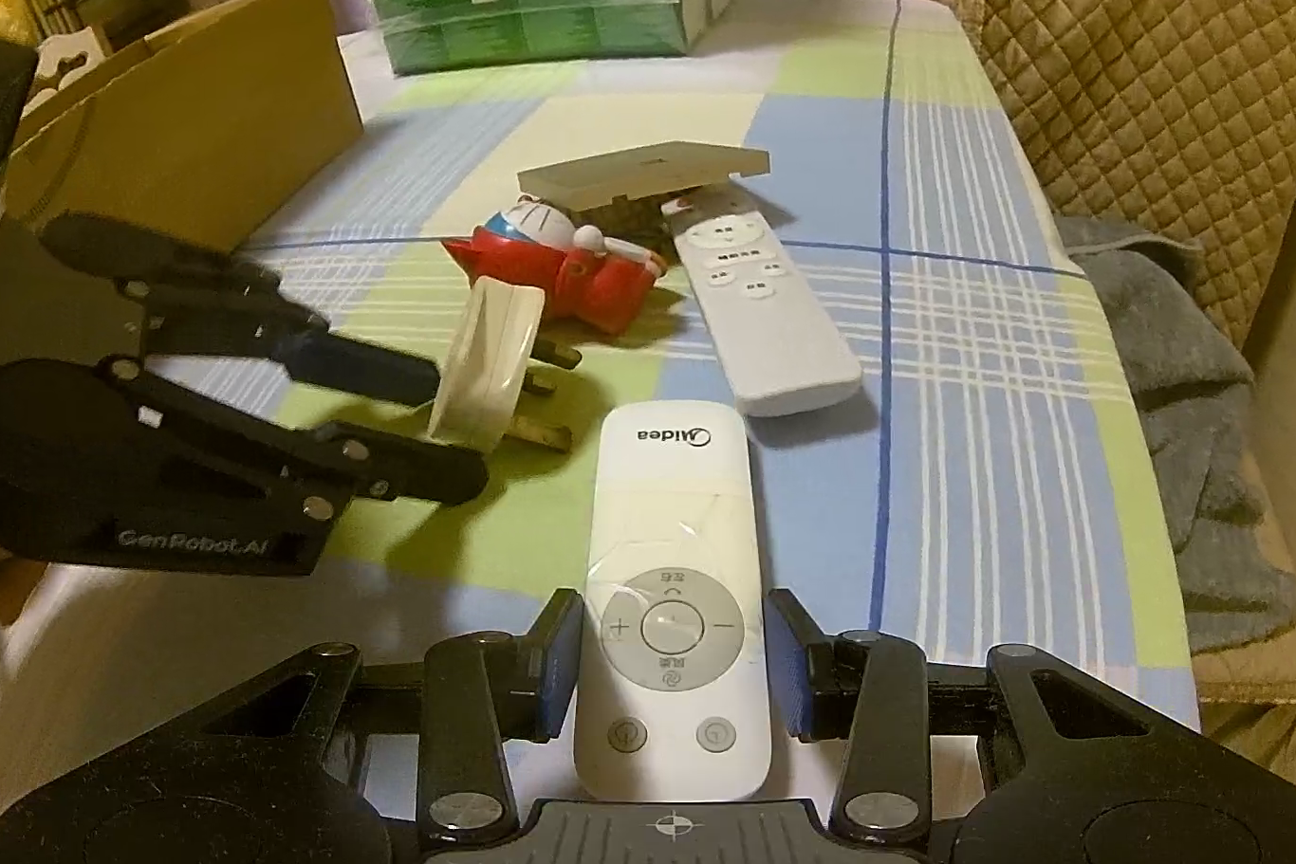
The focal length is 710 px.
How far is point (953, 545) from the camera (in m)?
0.182
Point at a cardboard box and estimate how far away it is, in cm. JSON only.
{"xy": [200, 103], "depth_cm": 29.3}
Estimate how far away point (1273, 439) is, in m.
0.628
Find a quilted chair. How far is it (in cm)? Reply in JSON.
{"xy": [1148, 17], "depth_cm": 44.7}
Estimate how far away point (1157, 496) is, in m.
0.182
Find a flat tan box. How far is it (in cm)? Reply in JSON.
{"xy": [645, 170], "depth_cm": 28.2}
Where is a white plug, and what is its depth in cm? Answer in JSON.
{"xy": [489, 349], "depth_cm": 19.9}
